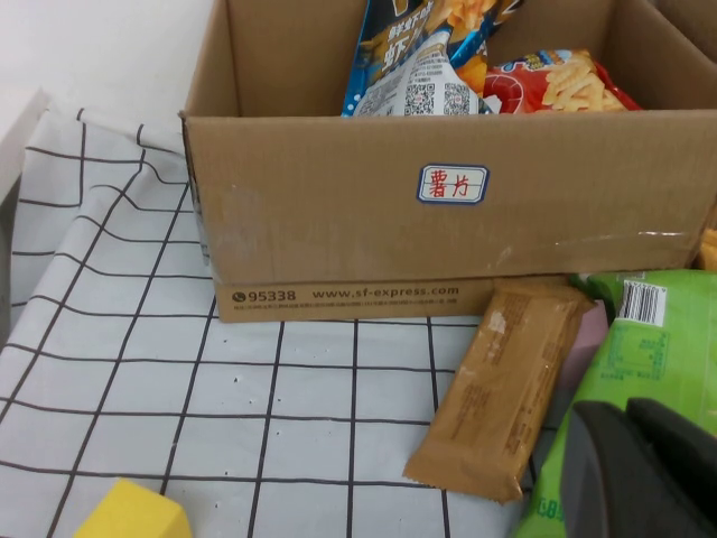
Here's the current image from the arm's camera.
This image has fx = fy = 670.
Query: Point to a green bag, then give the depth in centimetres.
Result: column 644, row 349, 33.7cm
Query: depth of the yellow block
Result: 31.4cm
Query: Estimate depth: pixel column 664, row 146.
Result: 37.9cm
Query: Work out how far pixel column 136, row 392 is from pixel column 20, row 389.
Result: 6.9cm
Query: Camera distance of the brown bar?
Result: 37.2cm
